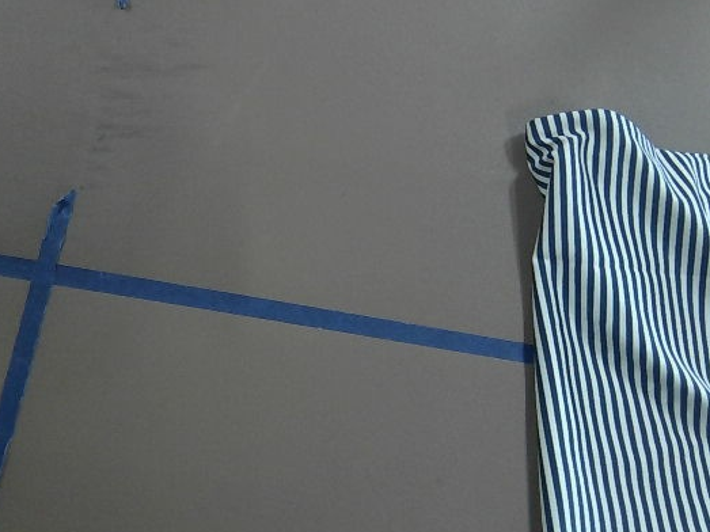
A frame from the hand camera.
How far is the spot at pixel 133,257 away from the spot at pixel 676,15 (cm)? 34.5 centimetres
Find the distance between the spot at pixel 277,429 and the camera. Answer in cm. 29.6 centimetres
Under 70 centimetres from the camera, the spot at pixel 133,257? yep
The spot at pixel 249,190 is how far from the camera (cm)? 31.6 centimetres
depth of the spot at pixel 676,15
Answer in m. 0.384 metres
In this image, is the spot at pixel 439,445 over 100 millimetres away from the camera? yep
